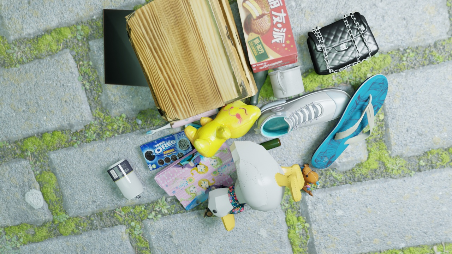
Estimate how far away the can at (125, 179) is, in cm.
97.4
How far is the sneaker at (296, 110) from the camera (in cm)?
82.4
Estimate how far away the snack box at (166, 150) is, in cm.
95.7
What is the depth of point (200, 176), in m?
0.927
